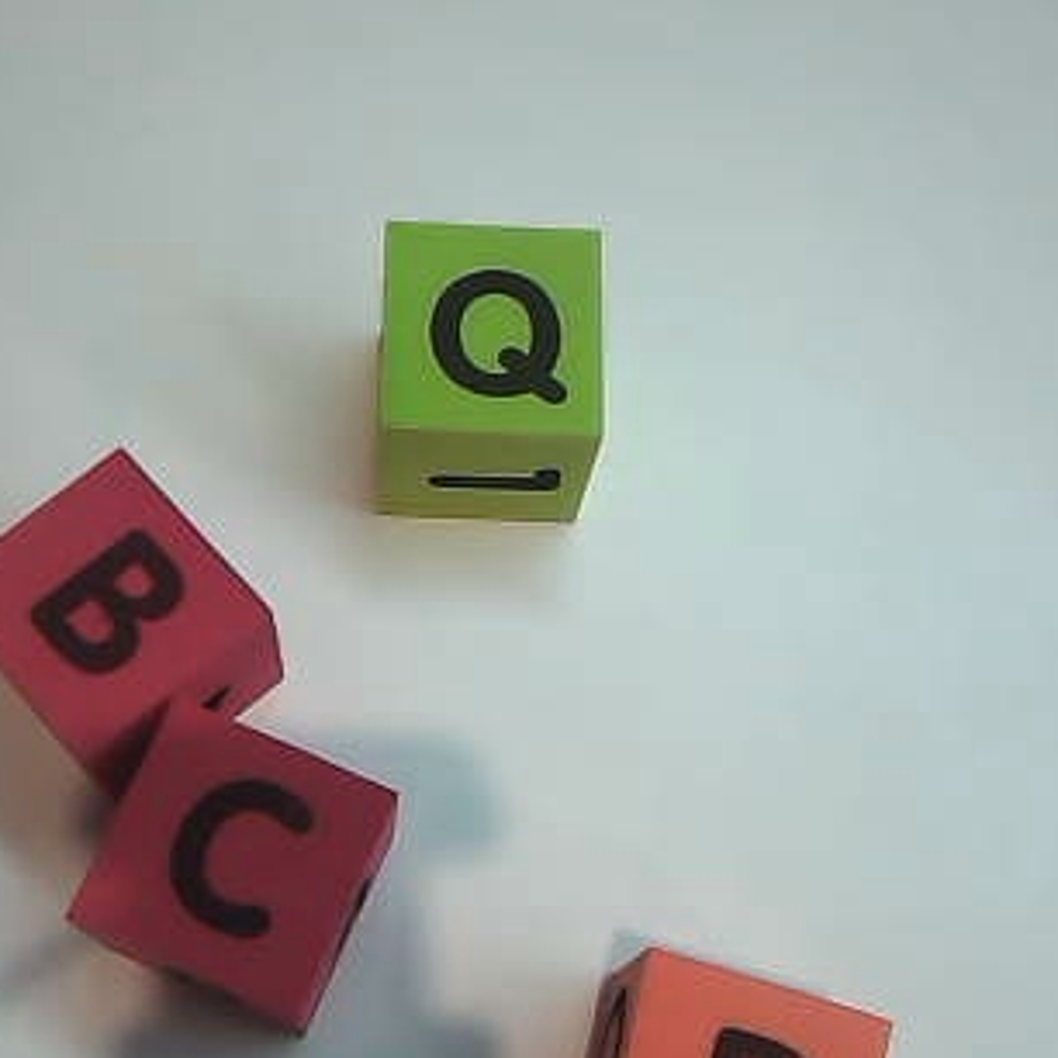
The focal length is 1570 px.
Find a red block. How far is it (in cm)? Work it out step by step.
Location: (98, 599)
Endpoints: (31, 517), (185, 699)
Size in pixels = sqrt((185 - 31)^2 + (699 - 517)^2) = 238 px
Physical size: about 5.1 cm
Depth = focal length * physical size / size in pixels = 1570 * 5.1 / 238 = 33.6 cm
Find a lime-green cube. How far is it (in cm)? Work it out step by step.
Location: (492, 330)
Endpoints: (486, 518), (499, 227)
Size in pixels = sqrt((499 - 486)^2 + (518 - 227)^2) = 291 px
Physical size: about 6.8 cm
Depth = focal length * physical size / size in pixels = 1570 * 6.8 / 291 = 36.7 cm
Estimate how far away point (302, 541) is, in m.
0.39
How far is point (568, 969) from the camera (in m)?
0.36
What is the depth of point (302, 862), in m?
0.31
